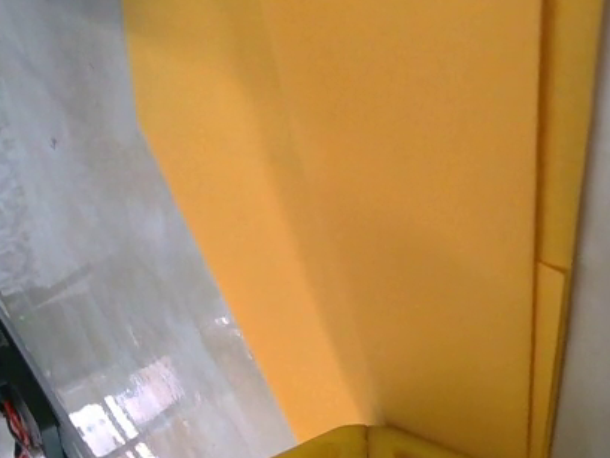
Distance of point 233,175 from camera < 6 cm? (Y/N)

N

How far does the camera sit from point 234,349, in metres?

0.127 m

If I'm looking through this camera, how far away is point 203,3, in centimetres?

9.1 cm

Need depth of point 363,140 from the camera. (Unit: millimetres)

72 mm

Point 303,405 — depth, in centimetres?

10.8 cm

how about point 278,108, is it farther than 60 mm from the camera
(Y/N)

Y

